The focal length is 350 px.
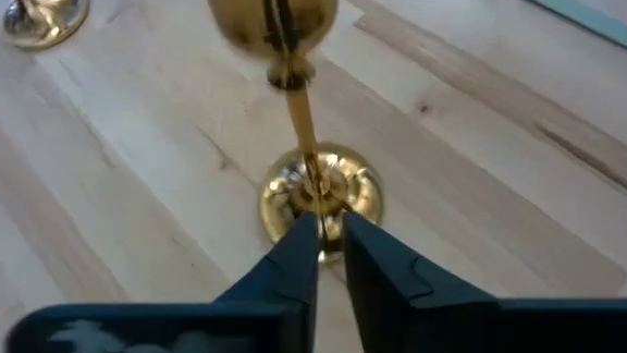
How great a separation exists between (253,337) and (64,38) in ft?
0.99

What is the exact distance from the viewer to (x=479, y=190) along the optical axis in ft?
0.62

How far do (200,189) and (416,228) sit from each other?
0.395 ft

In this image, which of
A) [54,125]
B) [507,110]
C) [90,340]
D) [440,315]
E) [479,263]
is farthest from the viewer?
[54,125]

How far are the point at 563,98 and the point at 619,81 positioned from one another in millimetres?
33

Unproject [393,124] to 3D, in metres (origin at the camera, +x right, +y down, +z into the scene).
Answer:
(0.046, -0.030, 0.205)

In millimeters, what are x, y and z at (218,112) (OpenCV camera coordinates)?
(-59, -40, 218)

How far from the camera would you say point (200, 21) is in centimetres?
24.5

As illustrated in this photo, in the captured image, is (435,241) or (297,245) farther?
(435,241)

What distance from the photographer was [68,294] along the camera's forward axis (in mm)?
188

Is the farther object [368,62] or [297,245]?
[368,62]

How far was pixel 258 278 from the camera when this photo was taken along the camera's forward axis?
0.07 m

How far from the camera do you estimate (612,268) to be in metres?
0.17

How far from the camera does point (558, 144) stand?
0.633 feet

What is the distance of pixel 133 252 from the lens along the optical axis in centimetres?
19.3

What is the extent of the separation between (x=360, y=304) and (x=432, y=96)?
155 mm

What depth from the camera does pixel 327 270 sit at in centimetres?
18.1

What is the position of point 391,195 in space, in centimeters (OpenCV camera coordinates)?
(4.1, 1.0, 19.1)

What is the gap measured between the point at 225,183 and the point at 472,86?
0.15 metres

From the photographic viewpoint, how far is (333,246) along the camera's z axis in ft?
0.60

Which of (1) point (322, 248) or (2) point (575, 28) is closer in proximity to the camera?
(1) point (322, 248)

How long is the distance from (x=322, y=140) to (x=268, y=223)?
5.7 cm

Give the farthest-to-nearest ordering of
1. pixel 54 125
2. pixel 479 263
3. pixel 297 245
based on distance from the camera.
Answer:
1. pixel 54 125
2. pixel 479 263
3. pixel 297 245
